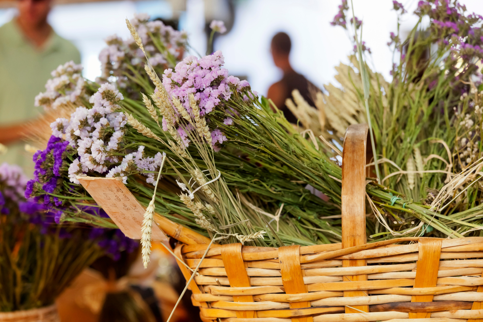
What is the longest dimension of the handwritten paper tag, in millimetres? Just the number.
152
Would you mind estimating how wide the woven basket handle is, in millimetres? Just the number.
30
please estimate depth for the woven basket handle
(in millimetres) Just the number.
590
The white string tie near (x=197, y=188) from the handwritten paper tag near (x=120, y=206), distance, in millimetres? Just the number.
131
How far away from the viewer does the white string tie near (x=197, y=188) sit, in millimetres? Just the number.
579
